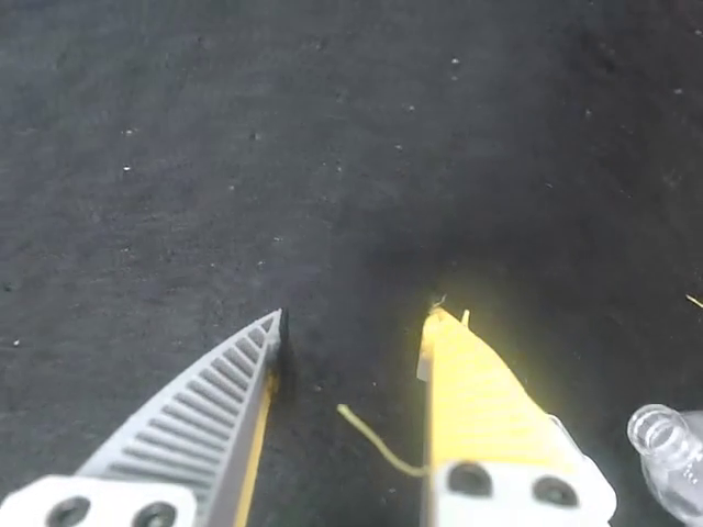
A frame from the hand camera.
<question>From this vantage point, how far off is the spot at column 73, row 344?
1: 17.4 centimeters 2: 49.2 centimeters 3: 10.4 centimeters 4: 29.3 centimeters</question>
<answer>1: 17.4 centimeters</answer>
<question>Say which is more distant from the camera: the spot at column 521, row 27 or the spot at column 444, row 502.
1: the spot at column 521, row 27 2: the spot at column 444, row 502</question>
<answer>1: the spot at column 521, row 27</answer>
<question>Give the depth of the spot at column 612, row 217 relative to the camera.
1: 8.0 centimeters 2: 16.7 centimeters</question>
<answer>2: 16.7 centimeters</answer>
